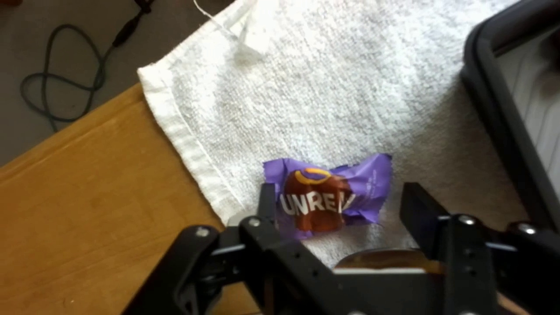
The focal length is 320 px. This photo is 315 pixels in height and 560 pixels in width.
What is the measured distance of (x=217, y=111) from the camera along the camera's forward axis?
0.178m

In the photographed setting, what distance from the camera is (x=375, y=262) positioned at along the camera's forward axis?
154 mm

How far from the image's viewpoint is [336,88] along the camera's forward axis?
16.9 cm

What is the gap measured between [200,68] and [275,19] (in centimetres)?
4.8

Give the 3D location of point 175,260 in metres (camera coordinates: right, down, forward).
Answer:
(-0.033, 0.031, 0.099)

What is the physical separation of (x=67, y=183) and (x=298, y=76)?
0.519 feet

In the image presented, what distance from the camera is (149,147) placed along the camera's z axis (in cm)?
19.0

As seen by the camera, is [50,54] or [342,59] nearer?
[342,59]

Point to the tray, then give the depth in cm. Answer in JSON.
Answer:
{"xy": [496, 100], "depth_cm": 11.4}

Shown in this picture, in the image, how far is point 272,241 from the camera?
10.4 centimetres

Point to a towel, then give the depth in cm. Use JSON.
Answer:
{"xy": [332, 100], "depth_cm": 17.0}

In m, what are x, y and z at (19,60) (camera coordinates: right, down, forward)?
(-0.859, -0.327, 1.048)

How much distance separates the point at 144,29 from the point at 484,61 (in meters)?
1.052

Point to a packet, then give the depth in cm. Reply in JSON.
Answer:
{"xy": [326, 197], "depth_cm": 15.1}

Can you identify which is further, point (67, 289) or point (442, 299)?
point (67, 289)

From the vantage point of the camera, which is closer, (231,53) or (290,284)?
(290,284)

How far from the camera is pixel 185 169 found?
0.189 metres

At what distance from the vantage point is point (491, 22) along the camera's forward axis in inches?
4.39

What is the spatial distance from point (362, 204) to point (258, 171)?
60mm

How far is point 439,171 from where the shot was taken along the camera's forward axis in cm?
16.6
